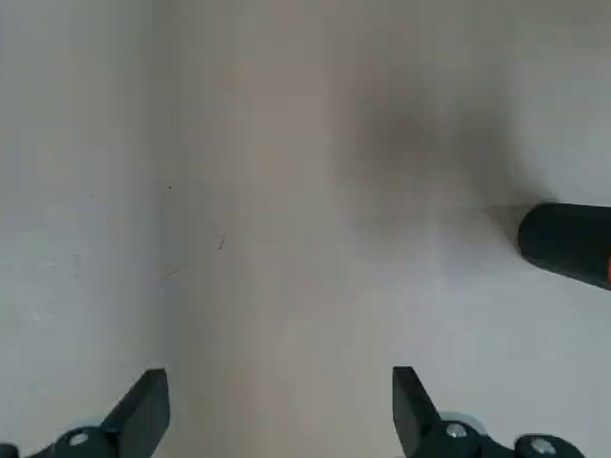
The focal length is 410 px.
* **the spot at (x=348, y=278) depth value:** 56 cm
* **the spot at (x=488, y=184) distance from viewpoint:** 55 cm
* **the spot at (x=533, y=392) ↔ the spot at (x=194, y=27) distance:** 70 cm
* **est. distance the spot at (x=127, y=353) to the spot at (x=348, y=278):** 32 cm
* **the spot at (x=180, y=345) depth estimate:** 55 cm
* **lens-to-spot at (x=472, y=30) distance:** 53 cm
